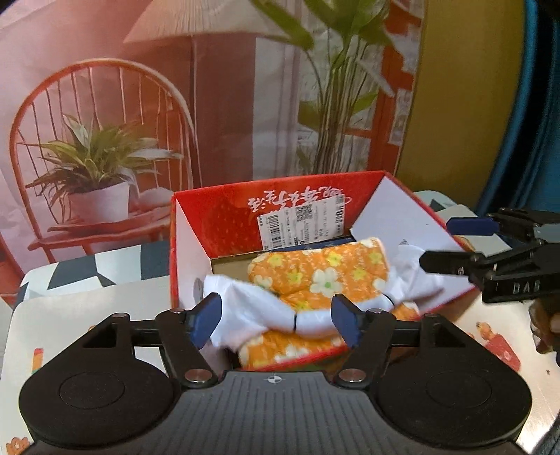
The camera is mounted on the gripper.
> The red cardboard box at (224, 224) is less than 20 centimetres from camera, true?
No
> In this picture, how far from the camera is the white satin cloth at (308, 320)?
21.6 centimetres
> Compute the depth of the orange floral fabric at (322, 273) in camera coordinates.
29.2 centimetres
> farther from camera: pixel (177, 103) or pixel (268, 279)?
Pixel (177, 103)
